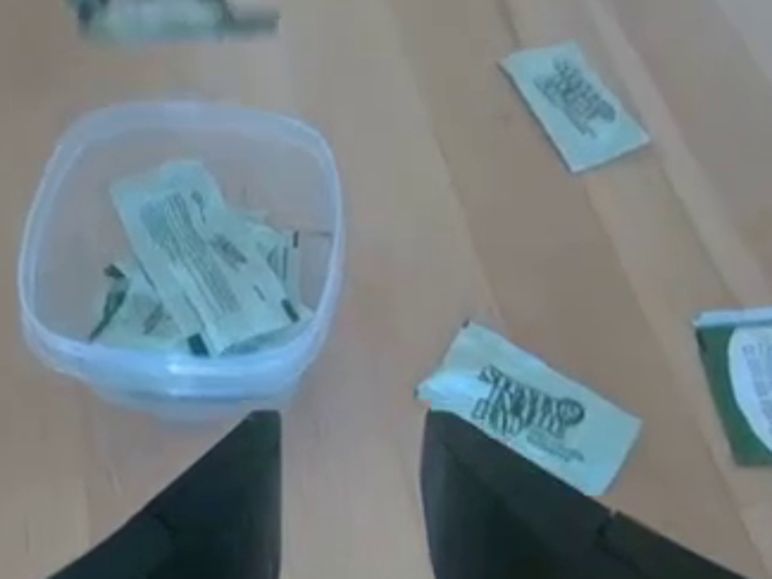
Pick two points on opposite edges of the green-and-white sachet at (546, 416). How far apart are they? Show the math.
Physical span ≈ 6.0 cm
Opposite edges: (446, 360), (623, 460)
Apparent span = √((623 - 446)² + (460 - 360)²) = 203 px
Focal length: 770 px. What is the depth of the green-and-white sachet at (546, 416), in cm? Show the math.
Depth = focal length · physical span / apparent span = 770 · 6.0 / 203 = 22.8 cm
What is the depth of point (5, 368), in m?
0.248
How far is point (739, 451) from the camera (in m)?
0.231
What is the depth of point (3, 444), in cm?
23.5
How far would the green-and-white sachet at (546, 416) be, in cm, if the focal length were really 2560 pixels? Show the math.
Depth = focal length · physical span / apparent span = 2560 · 6.0 / 203 = 75.7 cm
